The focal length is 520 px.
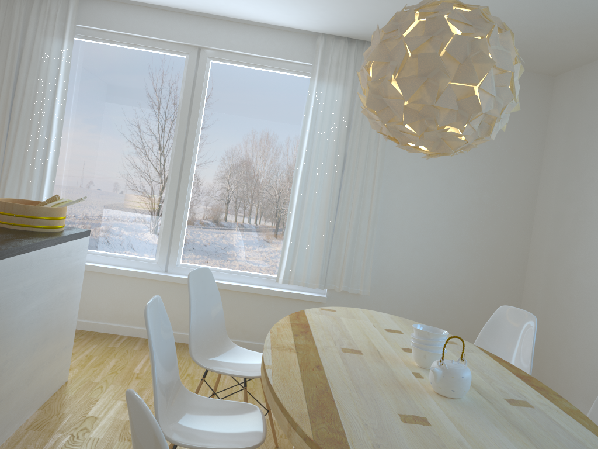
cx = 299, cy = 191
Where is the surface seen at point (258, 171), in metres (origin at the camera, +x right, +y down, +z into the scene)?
(-0.34, -0.17, 4.42)

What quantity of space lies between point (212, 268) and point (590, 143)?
10.3ft

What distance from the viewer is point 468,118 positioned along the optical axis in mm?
1852

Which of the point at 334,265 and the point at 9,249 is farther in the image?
the point at 334,265

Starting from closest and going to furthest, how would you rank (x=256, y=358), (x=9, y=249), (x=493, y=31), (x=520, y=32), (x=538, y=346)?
(x=493, y=31)
(x=9, y=249)
(x=256, y=358)
(x=520, y=32)
(x=538, y=346)

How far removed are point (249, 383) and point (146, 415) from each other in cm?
276

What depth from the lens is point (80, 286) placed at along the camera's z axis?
3.20 metres

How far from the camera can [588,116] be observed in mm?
3927

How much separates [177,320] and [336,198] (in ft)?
5.45

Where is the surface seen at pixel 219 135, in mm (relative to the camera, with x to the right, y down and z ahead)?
(-674, -476, 4400)

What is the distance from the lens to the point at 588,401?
346 cm

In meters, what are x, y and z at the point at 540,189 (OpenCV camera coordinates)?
(2.09, -0.02, 4.46)

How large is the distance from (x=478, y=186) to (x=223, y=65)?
7.95ft

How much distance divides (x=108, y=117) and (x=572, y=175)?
3774 mm

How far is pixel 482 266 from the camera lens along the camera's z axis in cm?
446

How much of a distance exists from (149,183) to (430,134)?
9.91 feet

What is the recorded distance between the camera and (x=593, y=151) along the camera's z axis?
3.81 meters

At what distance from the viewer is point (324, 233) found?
167 inches

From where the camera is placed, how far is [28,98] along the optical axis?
162 inches

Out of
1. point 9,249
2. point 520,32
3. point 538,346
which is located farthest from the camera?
point 538,346

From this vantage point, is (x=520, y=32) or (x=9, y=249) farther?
(x=520, y=32)

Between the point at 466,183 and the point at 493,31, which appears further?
the point at 466,183

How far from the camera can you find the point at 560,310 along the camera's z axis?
12.9 feet
